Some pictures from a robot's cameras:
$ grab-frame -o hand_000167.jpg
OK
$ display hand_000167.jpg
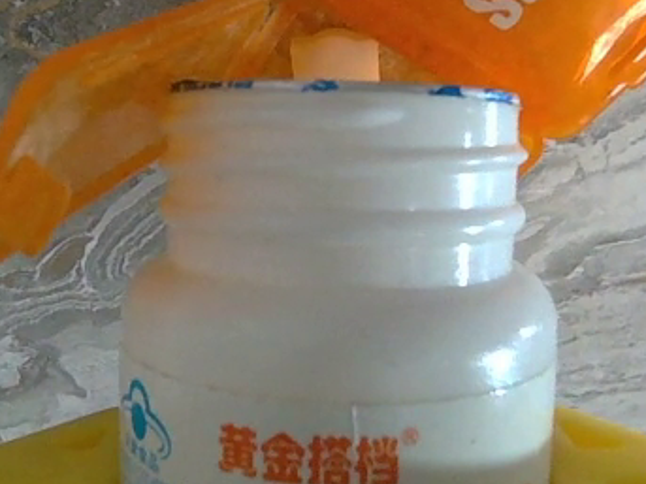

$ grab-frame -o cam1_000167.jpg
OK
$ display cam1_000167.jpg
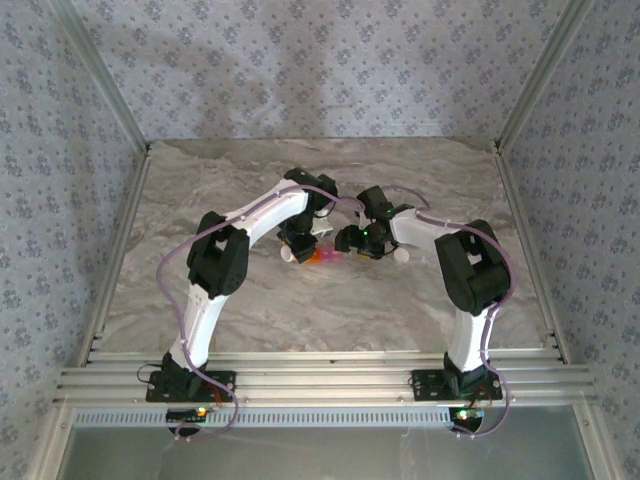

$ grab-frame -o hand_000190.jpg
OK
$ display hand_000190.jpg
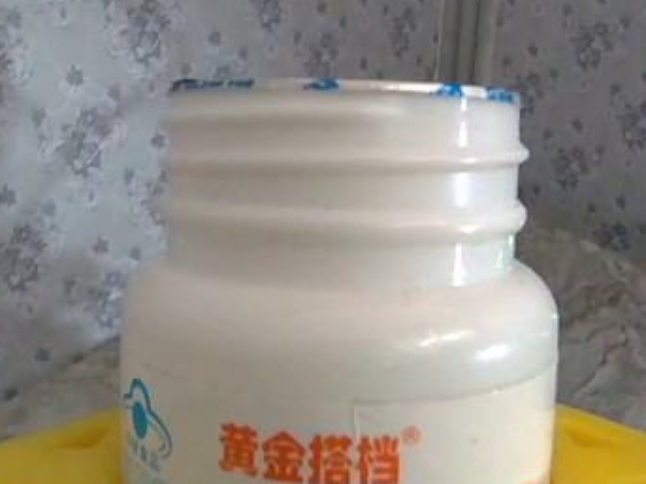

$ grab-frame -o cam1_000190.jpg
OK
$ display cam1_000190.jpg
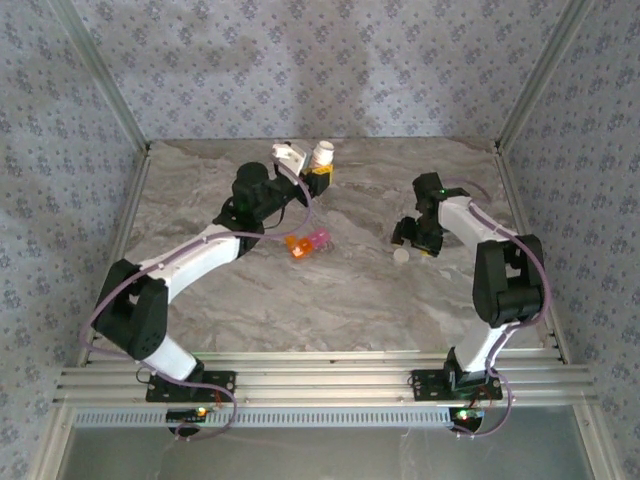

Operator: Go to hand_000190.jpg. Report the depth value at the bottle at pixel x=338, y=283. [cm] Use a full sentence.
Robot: The scene depth at the bottle at pixel x=338, y=283 is 5.9 centimeters.
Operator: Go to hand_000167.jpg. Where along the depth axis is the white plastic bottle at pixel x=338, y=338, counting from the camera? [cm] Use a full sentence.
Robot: The distance from the camera to the white plastic bottle at pixel x=338, y=338 is 6.2 centimeters.
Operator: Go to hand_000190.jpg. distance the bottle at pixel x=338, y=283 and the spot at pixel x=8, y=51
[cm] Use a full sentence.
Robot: Taking depth into account, the bottle at pixel x=338, y=283 and the spot at pixel x=8, y=51 are 43.2 centimeters apart.
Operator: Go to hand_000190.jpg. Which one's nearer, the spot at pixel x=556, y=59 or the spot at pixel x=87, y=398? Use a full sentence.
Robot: In the depth comparison of the spot at pixel x=556, y=59 and the spot at pixel x=87, y=398, the closer one is the spot at pixel x=87, y=398.
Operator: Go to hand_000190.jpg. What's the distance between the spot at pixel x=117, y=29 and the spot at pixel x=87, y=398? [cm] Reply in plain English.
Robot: Straight-line distance, the spot at pixel x=117, y=29 to the spot at pixel x=87, y=398: 25.4 centimeters.
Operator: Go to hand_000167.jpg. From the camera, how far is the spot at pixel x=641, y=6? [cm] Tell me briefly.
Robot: The spot at pixel x=641, y=6 sits 7.8 centimeters from the camera.
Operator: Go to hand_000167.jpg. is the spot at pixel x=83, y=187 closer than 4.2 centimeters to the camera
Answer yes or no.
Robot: No.
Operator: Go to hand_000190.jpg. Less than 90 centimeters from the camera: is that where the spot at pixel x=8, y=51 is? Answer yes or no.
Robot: Yes.
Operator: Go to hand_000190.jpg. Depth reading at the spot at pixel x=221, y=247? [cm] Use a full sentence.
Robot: The range from the camera to the spot at pixel x=221, y=247 is 6.1 centimeters.
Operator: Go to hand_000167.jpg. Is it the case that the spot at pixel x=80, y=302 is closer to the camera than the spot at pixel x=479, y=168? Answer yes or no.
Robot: No.
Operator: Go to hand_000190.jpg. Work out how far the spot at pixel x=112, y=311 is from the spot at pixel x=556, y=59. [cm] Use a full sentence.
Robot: The Euclidean distance from the spot at pixel x=112, y=311 to the spot at pixel x=556, y=59 measures 47.8 centimeters.
